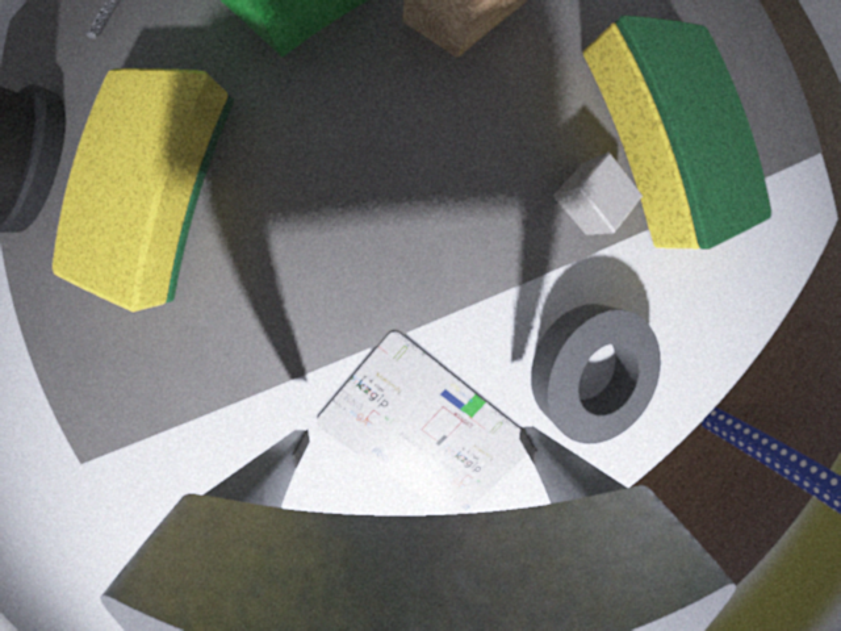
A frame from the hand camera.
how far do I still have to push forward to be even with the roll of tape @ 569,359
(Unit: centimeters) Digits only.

0.5

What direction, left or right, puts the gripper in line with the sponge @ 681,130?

right

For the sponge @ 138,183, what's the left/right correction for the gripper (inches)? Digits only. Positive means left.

3.9

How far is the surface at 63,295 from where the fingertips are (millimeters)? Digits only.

197

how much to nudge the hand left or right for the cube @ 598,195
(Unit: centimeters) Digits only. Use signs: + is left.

-6.8

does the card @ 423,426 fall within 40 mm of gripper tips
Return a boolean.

true

